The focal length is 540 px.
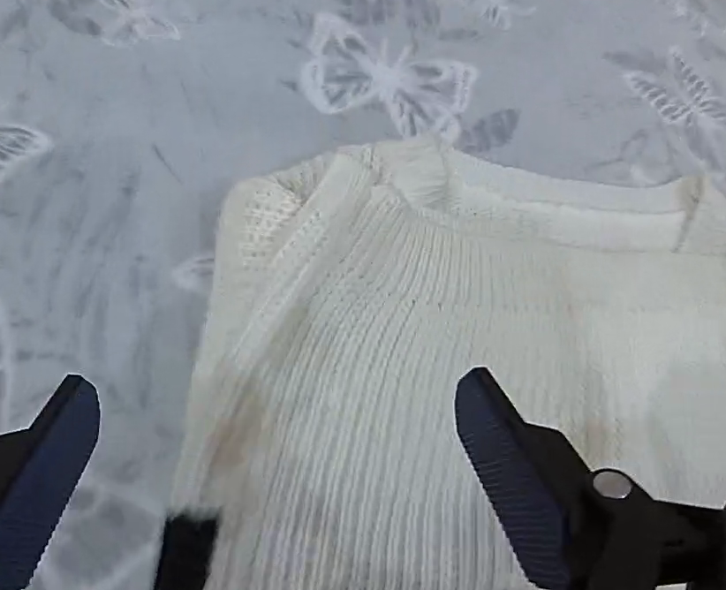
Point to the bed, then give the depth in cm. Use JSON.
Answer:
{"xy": [98, 52], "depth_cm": 28.0}

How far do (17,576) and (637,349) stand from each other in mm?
255

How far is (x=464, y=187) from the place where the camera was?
280 mm

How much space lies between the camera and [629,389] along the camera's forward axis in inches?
9.00

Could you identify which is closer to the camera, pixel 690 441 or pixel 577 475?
pixel 577 475

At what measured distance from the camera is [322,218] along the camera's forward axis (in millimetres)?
216

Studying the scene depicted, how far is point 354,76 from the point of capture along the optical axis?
30.8 cm

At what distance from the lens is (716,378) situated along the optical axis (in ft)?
0.794

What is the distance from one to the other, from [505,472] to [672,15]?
0.540m

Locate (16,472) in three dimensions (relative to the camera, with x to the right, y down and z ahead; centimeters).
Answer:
(-5.2, 3.0, 6.9)

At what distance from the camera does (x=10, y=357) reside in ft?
0.680

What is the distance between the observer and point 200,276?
24.2cm

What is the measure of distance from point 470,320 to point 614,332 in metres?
0.076

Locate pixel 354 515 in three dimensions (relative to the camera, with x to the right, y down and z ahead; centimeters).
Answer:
(-0.1, 7.7, 18.0)

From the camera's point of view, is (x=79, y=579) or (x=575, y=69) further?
(x=575, y=69)

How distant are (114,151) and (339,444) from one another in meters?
0.190

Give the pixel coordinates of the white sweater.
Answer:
[497,361]

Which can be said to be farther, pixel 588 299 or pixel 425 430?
pixel 588 299

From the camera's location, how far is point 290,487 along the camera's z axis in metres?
0.175
